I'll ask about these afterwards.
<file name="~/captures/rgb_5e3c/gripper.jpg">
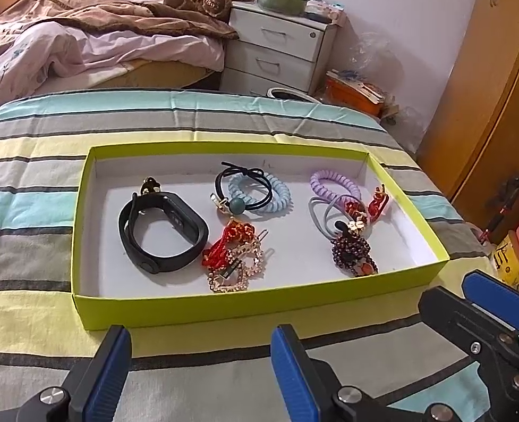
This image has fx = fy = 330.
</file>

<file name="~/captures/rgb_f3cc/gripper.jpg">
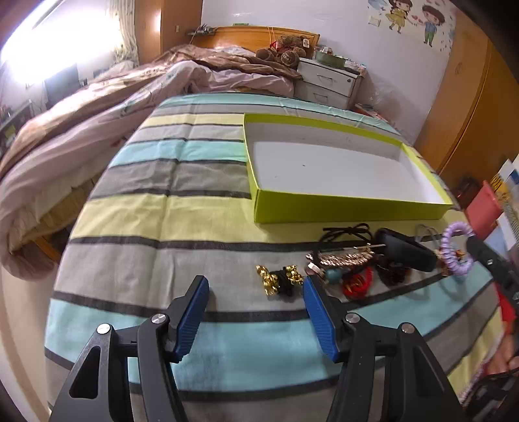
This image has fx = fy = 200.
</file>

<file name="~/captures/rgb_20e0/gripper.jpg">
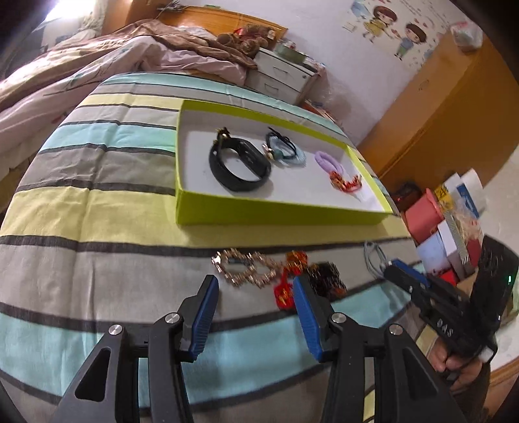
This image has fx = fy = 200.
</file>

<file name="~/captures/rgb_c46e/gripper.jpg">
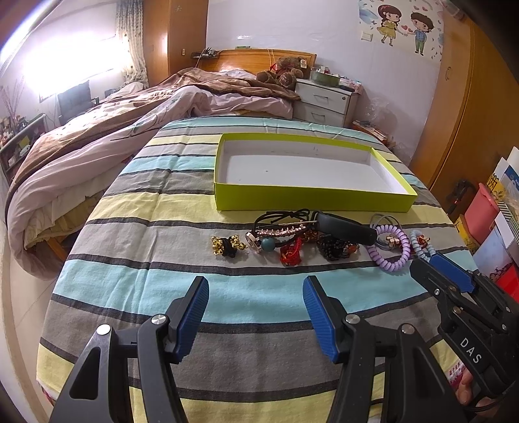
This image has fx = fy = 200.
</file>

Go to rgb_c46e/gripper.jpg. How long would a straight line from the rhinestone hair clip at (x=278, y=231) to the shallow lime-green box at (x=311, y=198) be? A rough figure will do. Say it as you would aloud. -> sixty-one millimetres
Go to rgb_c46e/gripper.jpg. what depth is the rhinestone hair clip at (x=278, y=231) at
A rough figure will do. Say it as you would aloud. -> one hundred seventy-four millimetres
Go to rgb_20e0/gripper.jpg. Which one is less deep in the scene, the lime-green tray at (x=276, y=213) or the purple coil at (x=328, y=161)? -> the lime-green tray
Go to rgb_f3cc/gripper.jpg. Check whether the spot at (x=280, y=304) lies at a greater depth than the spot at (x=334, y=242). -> no
